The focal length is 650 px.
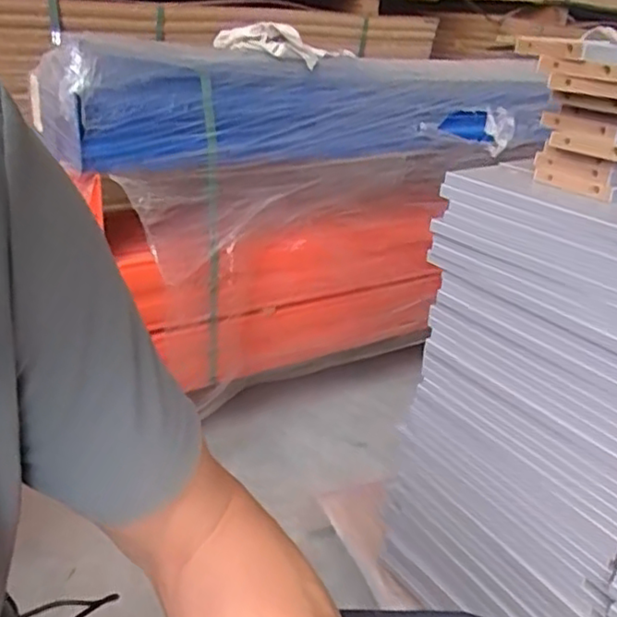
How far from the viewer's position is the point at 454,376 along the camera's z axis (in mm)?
682

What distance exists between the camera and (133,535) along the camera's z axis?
1.134ft

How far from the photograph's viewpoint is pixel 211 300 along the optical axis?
1104 mm

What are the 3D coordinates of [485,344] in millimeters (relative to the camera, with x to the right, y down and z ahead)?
(173, 36, 637)

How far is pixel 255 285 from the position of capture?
1.178 meters

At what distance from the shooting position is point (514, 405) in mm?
624

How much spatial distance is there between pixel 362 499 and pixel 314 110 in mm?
641

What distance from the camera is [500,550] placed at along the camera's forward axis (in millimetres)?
678

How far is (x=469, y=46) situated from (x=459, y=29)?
6.7 centimetres

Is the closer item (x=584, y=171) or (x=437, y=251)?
(x=584, y=171)

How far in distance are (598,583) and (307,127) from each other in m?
0.806

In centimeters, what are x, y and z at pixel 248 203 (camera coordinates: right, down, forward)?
(-10.0, -17.4, 108.1)

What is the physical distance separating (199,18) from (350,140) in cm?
51.1

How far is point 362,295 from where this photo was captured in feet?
4.430

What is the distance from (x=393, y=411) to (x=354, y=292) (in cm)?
27.0

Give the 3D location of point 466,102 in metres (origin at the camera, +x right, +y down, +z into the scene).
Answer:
(0.308, -0.400, 1.271)

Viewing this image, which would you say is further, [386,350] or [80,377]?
[386,350]

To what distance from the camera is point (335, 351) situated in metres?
1.365

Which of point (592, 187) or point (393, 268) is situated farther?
point (393, 268)

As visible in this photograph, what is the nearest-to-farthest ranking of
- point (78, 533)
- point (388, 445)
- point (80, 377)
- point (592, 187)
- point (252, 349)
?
point (80, 377)
point (592, 187)
point (78, 533)
point (252, 349)
point (388, 445)

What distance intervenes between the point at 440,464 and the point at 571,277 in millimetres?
290

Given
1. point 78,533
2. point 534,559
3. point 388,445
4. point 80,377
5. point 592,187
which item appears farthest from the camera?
point 388,445

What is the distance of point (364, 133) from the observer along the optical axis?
46.64 inches
